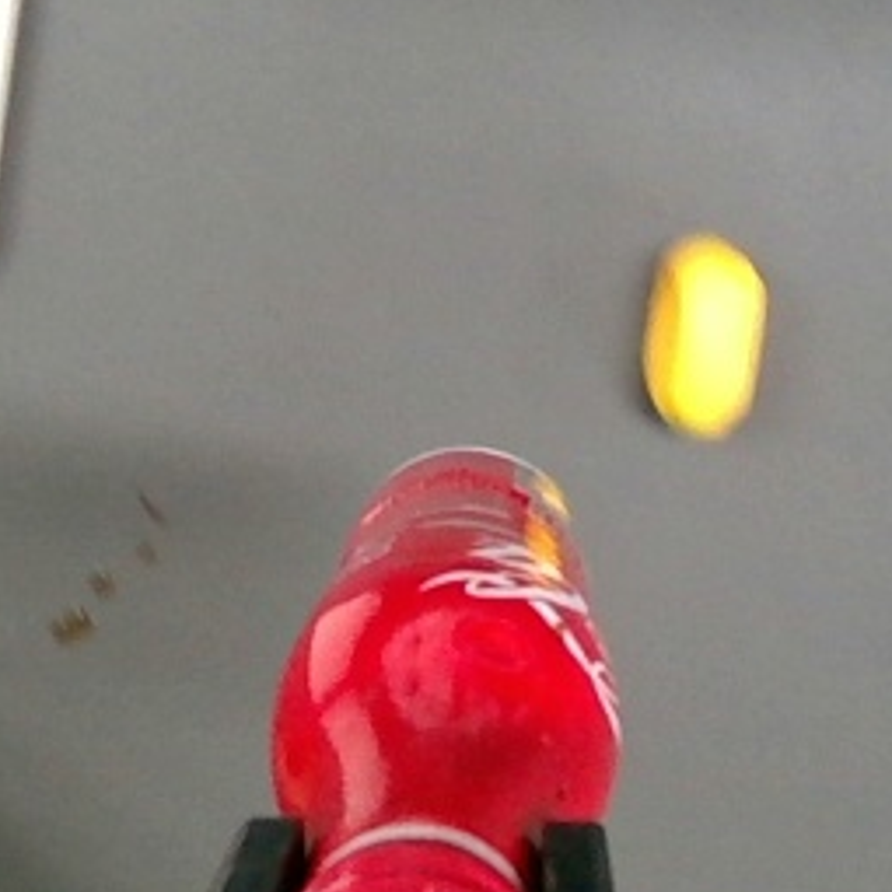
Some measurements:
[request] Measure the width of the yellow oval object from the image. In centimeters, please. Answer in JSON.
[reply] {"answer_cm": 5.2}
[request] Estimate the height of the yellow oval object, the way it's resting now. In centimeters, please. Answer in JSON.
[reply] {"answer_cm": 4.6}
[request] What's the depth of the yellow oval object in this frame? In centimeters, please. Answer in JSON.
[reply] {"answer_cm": 57.2}
